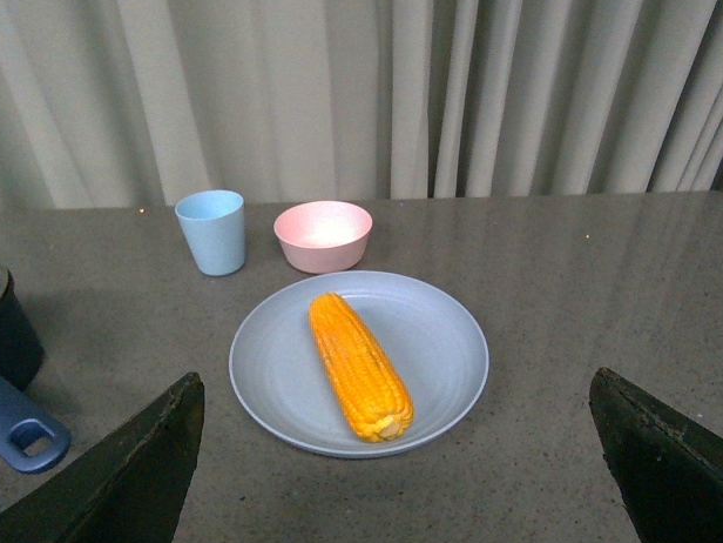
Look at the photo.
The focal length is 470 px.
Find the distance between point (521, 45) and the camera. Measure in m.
0.631 metres
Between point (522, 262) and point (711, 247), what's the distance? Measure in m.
0.263 metres
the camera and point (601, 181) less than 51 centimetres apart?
Nope
